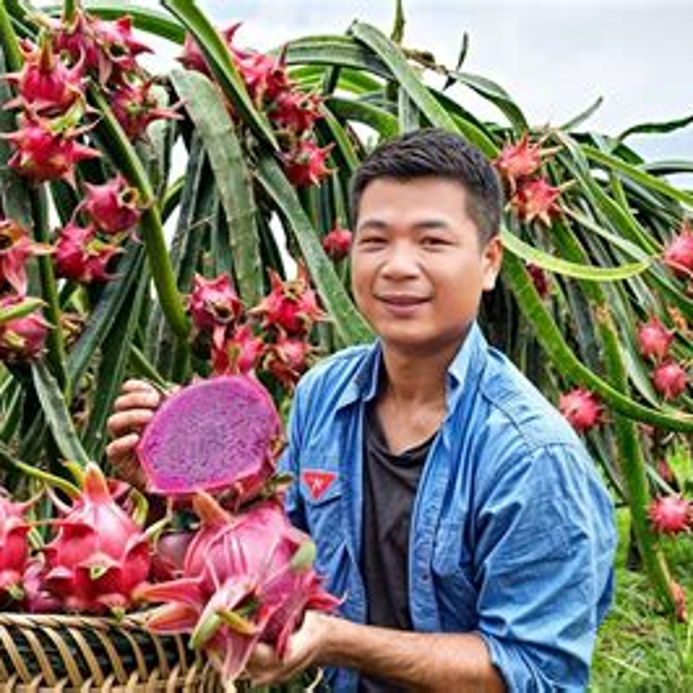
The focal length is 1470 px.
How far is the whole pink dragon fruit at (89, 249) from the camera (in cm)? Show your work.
Opposite edges: (51, 253), (119, 253)
Physical span ≈ 6.3 cm
Span in pixels = 119 − 51 = 68 px
Depth = focal length × physical span / span in pixels = 1470 × 6.3 / 68 = 136.2 cm
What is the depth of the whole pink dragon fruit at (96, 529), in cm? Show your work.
Opposite edges: (93, 463), (93, 613)
Physical span ≈ 9.5 cm
Span in pixels = 613 − 463 = 150 px
Depth = focal length × physical span / span in pixels = 1470 × 9.5 / 150 = 93.1 cm
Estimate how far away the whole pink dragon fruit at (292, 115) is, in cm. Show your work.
Opposite edges: (269, 112), (321, 112)
Physical span ≈ 5.9 cm
Span in pixels = 321 − 269 = 52 px
Depth = focal length × physical span / span in pixels = 1470 × 5.9 / 52 = 166.8 cm
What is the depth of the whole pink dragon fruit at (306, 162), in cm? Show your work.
Opposite edges: (281, 161), (328, 161)
Physical span ≈ 5.4 cm
Span in pixels = 328 − 281 = 47 px
Depth = focal length × physical span / span in pixels = 1470 × 5.4 / 47 = 168.9 cm
